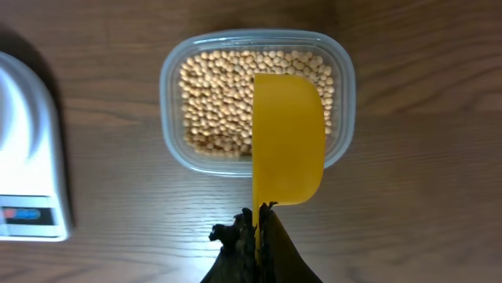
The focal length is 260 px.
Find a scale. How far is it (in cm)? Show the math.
Position in the image: (34, 200)
Opposite edges: (35, 75), (35, 240)
Apparent span = 240 − 75 = 165 px
Physical span ≈ 19.4 cm
Distance from the camera = focal length × physical span / apparent span = 260 × 19.4 / 165 = 30.6 cm
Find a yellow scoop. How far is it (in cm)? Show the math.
Position in the image: (288, 115)
Opposite edges: (252, 149), (324, 149)
Apparent span = 324 − 252 = 72 px
Physical span ≈ 2.9 cm
Distance from the camera = focal length × physical span / apparent span = 260 × 2.9 / 72 = 10.5 cm
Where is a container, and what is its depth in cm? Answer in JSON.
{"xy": [238, 39], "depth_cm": 20.9}
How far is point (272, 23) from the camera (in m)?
0.268
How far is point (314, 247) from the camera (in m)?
0.303
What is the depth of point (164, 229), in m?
0.309
